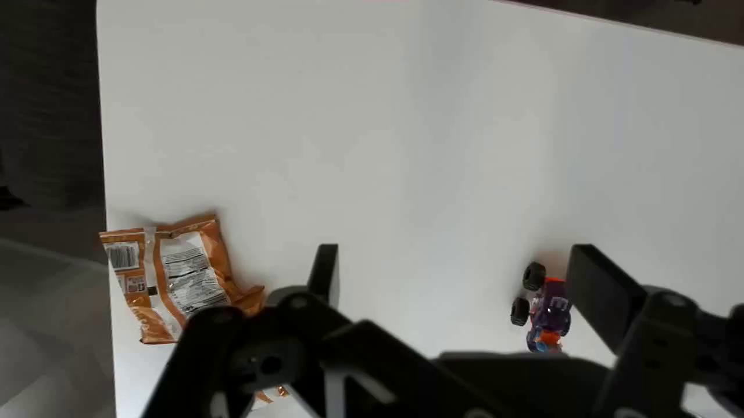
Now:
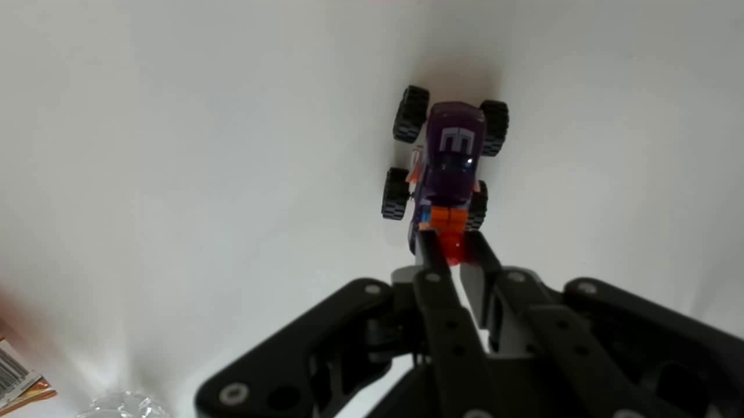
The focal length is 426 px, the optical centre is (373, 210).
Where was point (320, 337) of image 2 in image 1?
on the gripper
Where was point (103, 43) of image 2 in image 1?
[380, 222]
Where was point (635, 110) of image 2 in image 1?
[668, 282]
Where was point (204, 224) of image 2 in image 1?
[413, 310]
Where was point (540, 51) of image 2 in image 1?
[614, 249]
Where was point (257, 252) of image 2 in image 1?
[438, 328]
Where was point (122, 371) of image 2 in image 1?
hidden
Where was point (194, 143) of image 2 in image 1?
[416, 271]
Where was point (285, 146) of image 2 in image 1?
[465, 278]
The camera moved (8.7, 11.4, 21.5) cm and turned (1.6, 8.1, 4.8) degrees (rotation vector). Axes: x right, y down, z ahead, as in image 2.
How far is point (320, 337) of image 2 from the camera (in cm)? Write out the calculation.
Same point in image 1: it moves with the camera, so can't triangulate
Depth by eye ≈ 9.9 cm
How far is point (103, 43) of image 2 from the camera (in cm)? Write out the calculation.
Same point in image 1: (380, 222)
Lens distortion: small
With the camera's turn undone = (380, 222) rotated by (-1.6, -8.1, -4.8) degrees = (321, 236)
Shift in x = 321 − 103 = 218 px
Pixels from centre = 321 − 373 = -52 px
Depth = (focal length × move right − pixels from centre × move ahead) ÷ shift = (426 × 8.7 − (-52) × 21.5) ÷ 218 = (3706.2 − (-1118)) ÷ 218 = 4824.2 ÷ 218 = 22.1 cm
